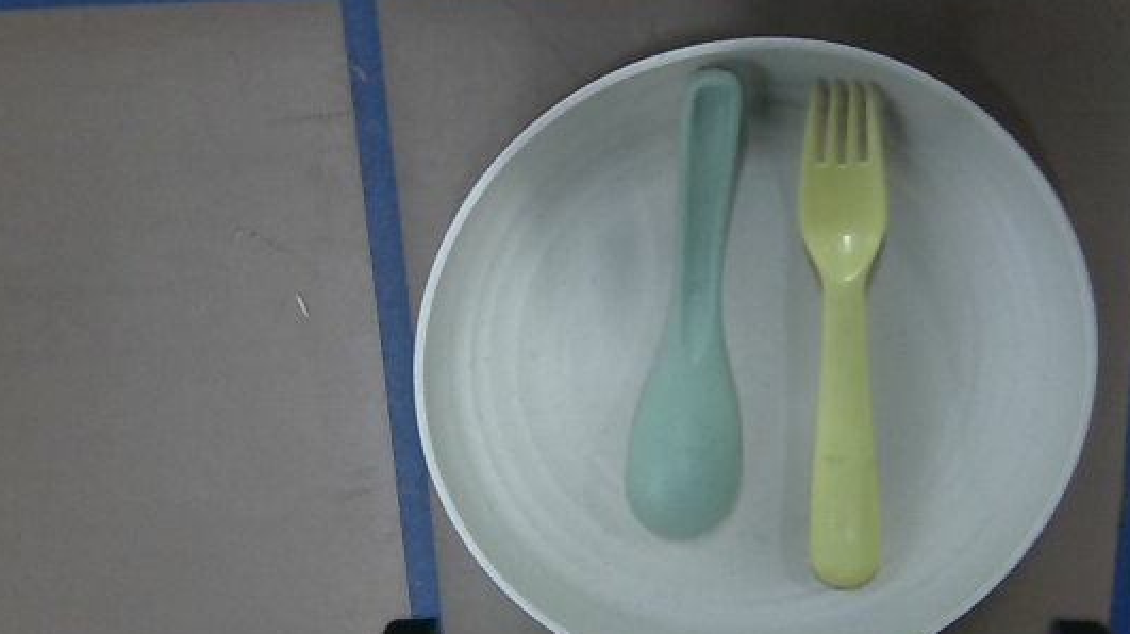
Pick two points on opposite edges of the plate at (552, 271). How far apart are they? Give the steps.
True span ~ 20.4 cm
Opposite edges: (416, 363), (1094, 363)
Span in pixels = 1094 - 416 = 678 px
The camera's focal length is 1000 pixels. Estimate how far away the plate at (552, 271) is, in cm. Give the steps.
Distance from the camera = focal length * true span / span in pixels = 1000 * 20.4 / 678 = 30.1 cm
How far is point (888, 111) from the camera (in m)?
0.29
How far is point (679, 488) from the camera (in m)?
0.33
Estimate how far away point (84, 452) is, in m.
0.31
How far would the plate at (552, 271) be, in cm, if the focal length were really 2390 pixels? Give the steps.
Distance from the camera = focal length * true span / span in pixels = 2390 * 20.4 / 678 = 71.9 cm
